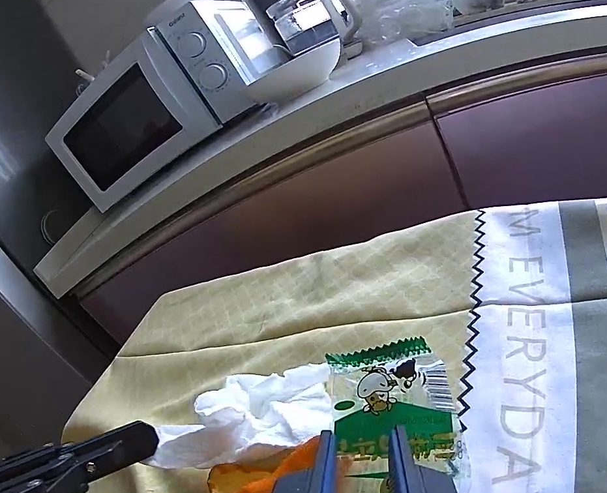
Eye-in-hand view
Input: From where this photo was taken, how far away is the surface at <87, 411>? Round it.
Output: 12in
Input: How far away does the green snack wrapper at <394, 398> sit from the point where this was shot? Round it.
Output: 5in
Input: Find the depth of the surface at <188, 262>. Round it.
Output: 24in
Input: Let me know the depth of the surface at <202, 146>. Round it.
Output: 28in
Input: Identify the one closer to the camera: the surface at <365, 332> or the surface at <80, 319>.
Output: the surface at <365, 332>
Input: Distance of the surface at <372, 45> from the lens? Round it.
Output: 31in
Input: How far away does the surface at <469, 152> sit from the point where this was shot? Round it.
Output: 18in
